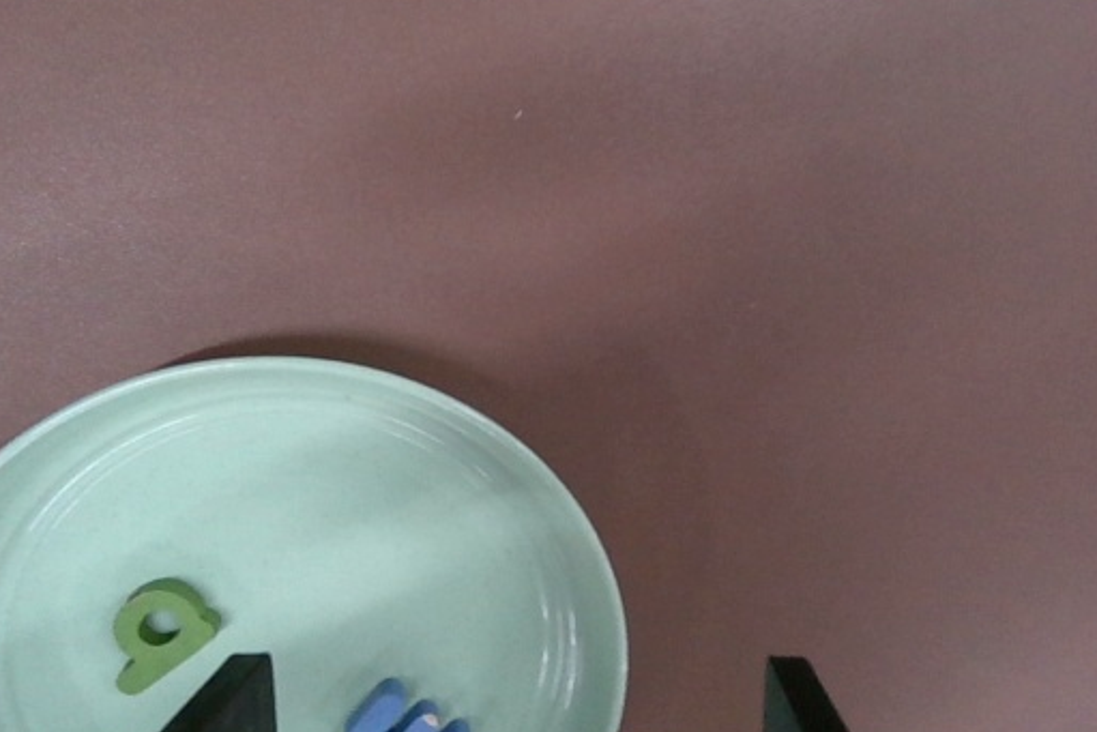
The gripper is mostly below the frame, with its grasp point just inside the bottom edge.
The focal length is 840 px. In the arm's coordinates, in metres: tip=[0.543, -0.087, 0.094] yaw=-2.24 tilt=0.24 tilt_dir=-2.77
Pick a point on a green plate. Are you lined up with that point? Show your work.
Green plate: pixel (372, 535)
Spot straight below the gripper: (474, 529)
Error right in the image ≈ -0.031 m
Error up in the image ≈ 0.001 m
Image right, in the arm's axes = (cos(yaw), sin(yaw)) = (cos(-2.24), sin(-2.24)) = (-0.620, -0.784)
Image up, in the arm's axes = (-sin(yaw), cos(yaw)) = (0.784, -0.620)
Move = error right · image right + error up · image up = -0.031 · (-0.620, -0.784) + 0.001 · (0.784, -0.620) = (0.020, 0.024) m
Target = tip + move = (0.543, -0.087) + (0.020, 0.024) = (0.563, -0.063) m
Distance to move = √(0.020² + 0.024²) = 0.031 m
Lined up (within 0.02 m)? 0.031 ≥ 0.02, so no
